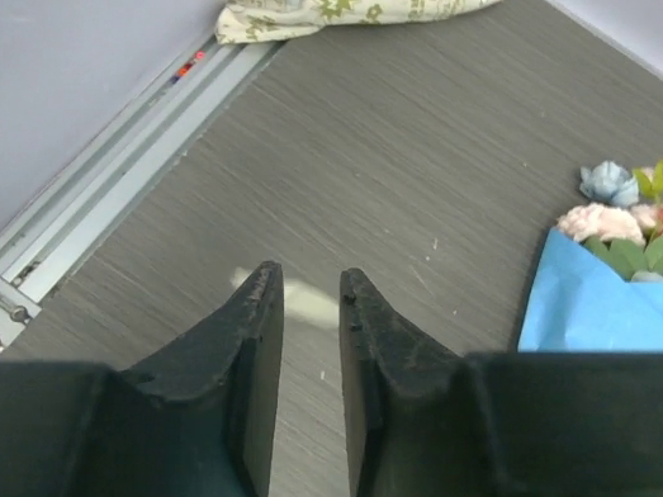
Q: Reading the photo left to right like a line of English text, do you come to the bouquet before or after the photo's centre?
A: after
Q: Suppose the image were accidentally flipped top-to-bottom. On which side of centre would the bouquet then be, left or right?
A: right
Q: Would pulling the blue paper at <595, 312> to the right bring it closer to the centre of the photo?
A: no
Q: A crop window starts centred on the image; to move it farther from the blue paper at <595, 312>, should it slide right or left?
A: left
